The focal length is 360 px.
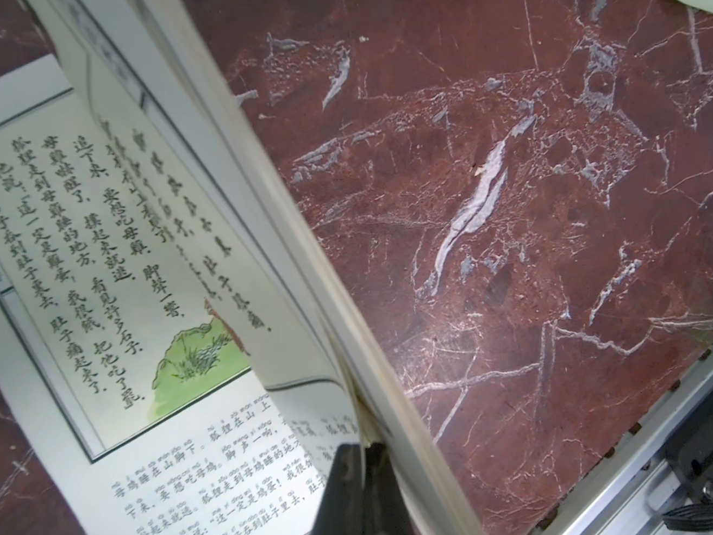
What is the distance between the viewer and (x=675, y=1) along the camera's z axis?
254 millimetres

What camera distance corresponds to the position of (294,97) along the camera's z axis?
0.677ft

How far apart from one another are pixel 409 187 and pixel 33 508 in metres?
0.25

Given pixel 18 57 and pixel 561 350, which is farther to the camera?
pixel 561 350

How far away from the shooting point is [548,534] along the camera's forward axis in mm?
245

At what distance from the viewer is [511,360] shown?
237mm

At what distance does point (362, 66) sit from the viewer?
21.3 cm

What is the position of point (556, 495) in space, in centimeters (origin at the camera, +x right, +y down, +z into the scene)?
(13.2, 14.0, 24.6)

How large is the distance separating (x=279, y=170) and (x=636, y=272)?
0.25 meters

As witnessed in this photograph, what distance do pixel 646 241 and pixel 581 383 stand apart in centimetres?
10.5

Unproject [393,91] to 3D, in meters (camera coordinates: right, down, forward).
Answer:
(0.022, -0.100, 0.217)

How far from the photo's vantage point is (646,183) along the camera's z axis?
25.3 cm

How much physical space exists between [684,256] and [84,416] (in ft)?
1.28

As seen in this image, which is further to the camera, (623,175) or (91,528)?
(623,175)

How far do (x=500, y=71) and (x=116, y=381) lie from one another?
28.1cm

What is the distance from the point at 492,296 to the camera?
0.765 feet

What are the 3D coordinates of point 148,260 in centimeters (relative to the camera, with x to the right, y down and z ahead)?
(-11.0, -0.4, 19.4)

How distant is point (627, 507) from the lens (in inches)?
10.01

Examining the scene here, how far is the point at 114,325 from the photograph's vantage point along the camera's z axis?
19.1cm

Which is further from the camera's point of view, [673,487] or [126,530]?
[673,487]

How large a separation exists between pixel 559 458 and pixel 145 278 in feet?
0.90
